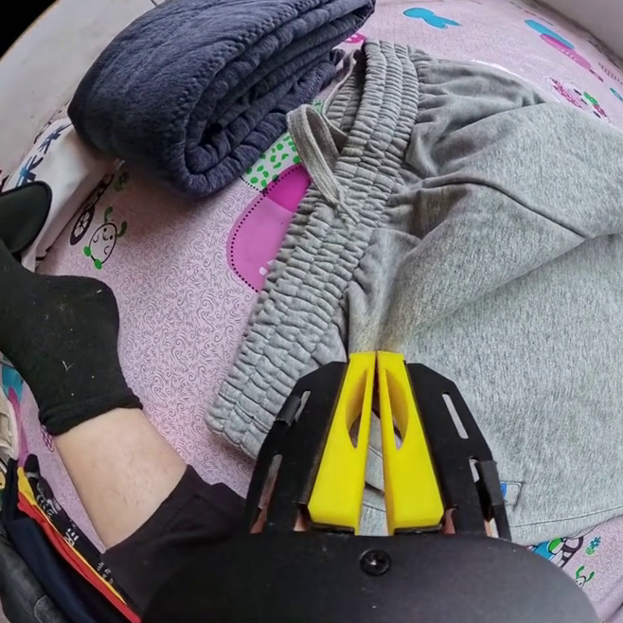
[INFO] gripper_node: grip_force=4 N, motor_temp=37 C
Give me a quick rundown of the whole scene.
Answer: A gripper with yellow fingers is over a gray garment with an elastic waistband and drawstring, spread on a pink cartoon-print sheet. A folded dark blue textile sits at the top left. Someone's foot in a black sock is on the left, with some other fabric items at the lower left edge.
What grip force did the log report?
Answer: The log reported a grip force of 4 N.
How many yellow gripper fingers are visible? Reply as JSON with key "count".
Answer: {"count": 2}
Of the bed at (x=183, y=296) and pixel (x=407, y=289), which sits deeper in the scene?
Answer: Depth comparison of the bed at (x=183, y=296) and pixel (x=407, y=289): the farther is the bed at (x=183, y=296).
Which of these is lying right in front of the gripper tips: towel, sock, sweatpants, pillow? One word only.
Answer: Sweatpants
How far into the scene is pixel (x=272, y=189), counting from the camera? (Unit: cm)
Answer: Pixel (x=272, y=189) has a depth from the camera of 18.9 cm.
